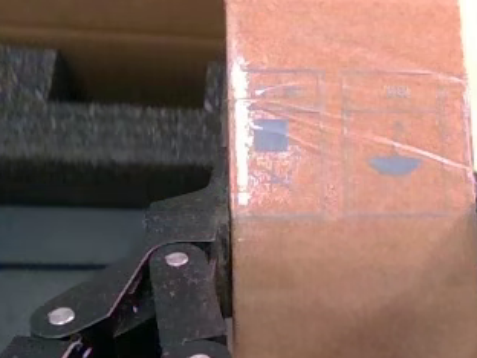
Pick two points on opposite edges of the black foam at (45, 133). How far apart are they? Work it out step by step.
Real size ≈ 10.4 cm
Edges: (23, 47), (64, 205)
Size in the image = sqrt((64 - 23)^2 + (205 - 47)^2) = 163 px
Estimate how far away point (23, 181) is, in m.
0.414
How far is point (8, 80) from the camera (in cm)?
40.4
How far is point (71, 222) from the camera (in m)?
0.451
